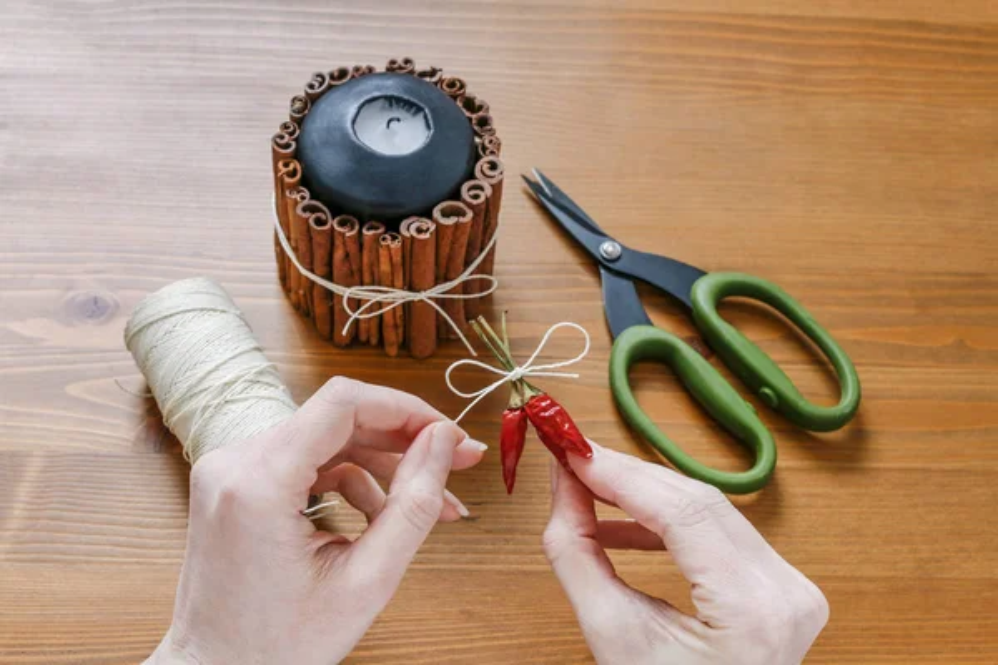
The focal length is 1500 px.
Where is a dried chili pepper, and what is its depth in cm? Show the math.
Position in the image: (531, 413)
Opposite edges: (479, 316), (569, 469)
Apparent size = √((569 - 479)² + (469 - 316)²) = 178 px
Real size ≈ 7.0 cm
Distance = focal length × real size / apparent size = 1500 × 7.0 / 178 = 59.0 cm
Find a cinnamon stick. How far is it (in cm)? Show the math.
Position in the image: (285, 218)
Opposite edges: (286, 160), (296, 308)
Apparent size = √((296 - 286)² + (308 - 160)²) = 148 px
Real size ≈ 6.1 cm
Distance = focal length × real size / apparent size = 1500 × 6.1 / 148 = 61.8 cm
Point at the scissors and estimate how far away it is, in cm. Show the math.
Position in the image: (691, 359)
Opposite edges: (524, 180), (830, 429)
Apparent size = √((830 - 524)² + (429 - 180)²) = 395 px
Real size ≈ 17.5 cm
Distance = focal length × real size / apparent size = 1500 × 17.5 / 395 = 66.5 cm
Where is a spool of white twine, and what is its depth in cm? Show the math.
Position in the image: (205, 366)
Opposite edges: (157, 291), (250, 436)
Apparent size = √((250 - 157)² + (436 - 291)²) = 172 px
Real size ≈ 7.1 cm
Distance = focal length × real size / apparent size = 1500 × 7.1 / 172 = 61.9 cm
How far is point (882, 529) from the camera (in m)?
0.649
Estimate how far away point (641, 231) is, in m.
0.709
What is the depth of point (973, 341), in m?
0.699
